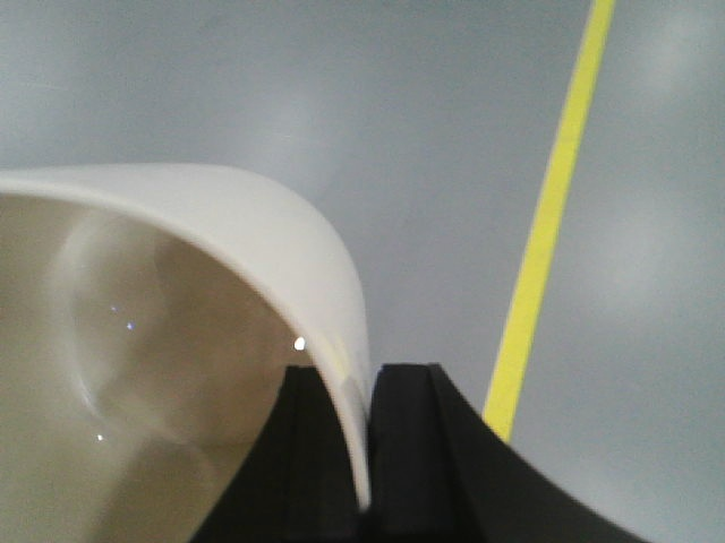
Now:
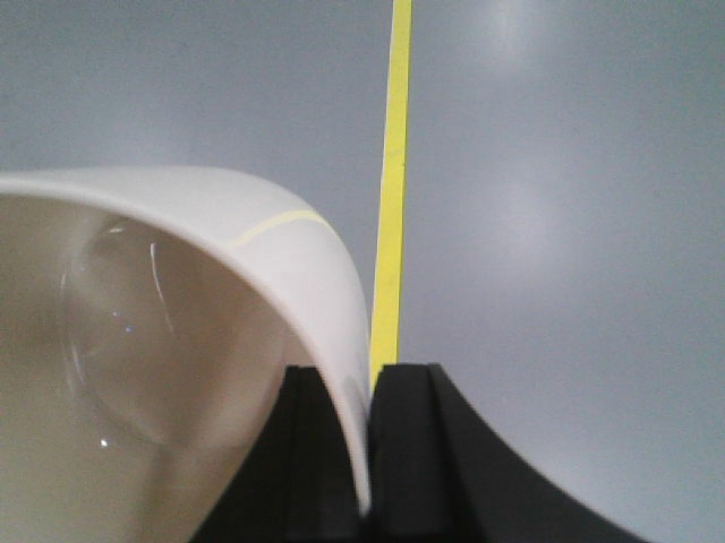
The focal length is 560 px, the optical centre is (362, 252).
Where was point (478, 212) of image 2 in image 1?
[639, 258]
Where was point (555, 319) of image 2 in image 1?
[694, 393]
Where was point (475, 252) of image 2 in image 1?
[624, 298]
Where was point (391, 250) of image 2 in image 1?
[535, 271]
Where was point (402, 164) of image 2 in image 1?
[570, 188]
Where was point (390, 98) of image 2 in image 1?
[574, 119]
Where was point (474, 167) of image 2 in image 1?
[646, 211]
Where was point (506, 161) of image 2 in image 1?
[685, 214]
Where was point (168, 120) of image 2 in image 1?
[353, 90]
